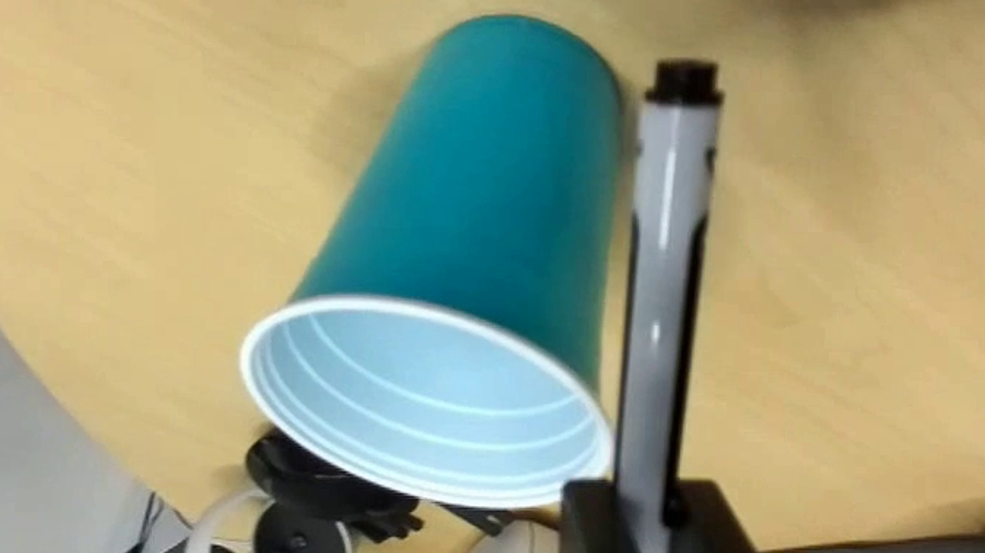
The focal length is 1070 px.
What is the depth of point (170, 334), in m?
0.528
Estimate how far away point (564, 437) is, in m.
0.294
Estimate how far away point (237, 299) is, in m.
0.479
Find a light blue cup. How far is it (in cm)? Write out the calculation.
Pixel: (418, 366)
Endpoints: (424, 498), (437, 41)
Size in the image = sqrt((437 - 424)^2 + (498 - 41)^2) = 457 px
Real size ≈ 13.3 cm
Distance from the camera = focal length * real size / size in the image = 1070 * 13.3 / 457 = 31.1 cm
